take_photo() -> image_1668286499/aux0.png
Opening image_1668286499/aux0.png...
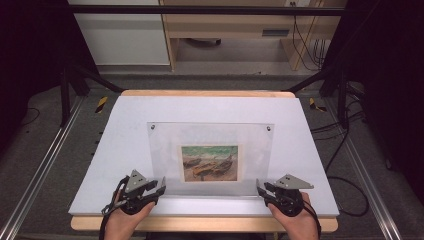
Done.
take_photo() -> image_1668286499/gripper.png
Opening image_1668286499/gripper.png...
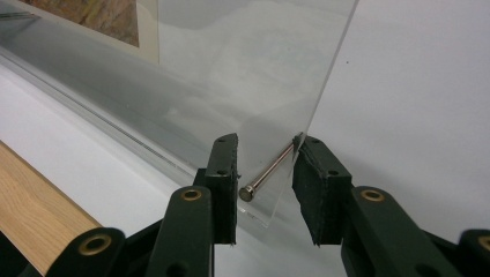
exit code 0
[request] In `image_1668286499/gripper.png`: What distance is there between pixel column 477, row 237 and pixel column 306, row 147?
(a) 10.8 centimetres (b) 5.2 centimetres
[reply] (b) 5.2 centimetres
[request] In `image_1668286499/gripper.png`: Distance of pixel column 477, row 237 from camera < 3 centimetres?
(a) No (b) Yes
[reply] (a) No
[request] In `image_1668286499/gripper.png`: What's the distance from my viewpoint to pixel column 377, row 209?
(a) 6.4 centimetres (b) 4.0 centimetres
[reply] (a) 6.4 centimetres
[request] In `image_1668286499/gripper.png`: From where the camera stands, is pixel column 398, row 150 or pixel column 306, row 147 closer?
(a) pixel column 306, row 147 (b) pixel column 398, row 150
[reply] (a) pixel column 306, row 147
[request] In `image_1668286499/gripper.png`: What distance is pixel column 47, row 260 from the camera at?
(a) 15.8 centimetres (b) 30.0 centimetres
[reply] (a) 15.8 centimetres
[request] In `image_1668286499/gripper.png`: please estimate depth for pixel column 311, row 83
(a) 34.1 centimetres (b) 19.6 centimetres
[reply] (b) 19.6 centimetres
